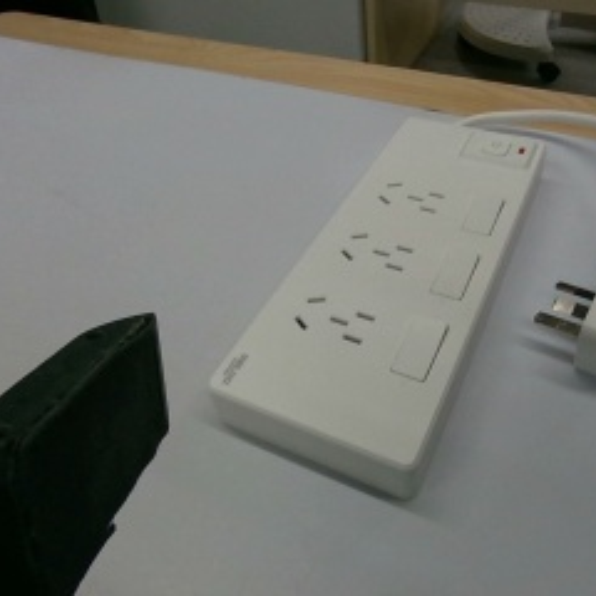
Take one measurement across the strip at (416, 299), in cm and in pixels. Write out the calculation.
Actual size ≈ 8.6 cm
Opposite edges: (303, 255), (479, 324)
Apparent size = √((479 - 303)² + (324 - 255)²) = 189 px
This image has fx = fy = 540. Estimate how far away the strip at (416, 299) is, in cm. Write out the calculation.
Depth = focal length · actual size / apparent size = 540 · 8.6 / 189 = 24.6 cm
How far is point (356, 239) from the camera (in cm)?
25.6
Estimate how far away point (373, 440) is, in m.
0.187
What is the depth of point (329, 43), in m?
1.457
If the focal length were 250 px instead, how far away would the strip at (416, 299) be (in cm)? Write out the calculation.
Depth = focal length · actual size / apparent size = 250 · 8.6 / 189 = 11.4 cm
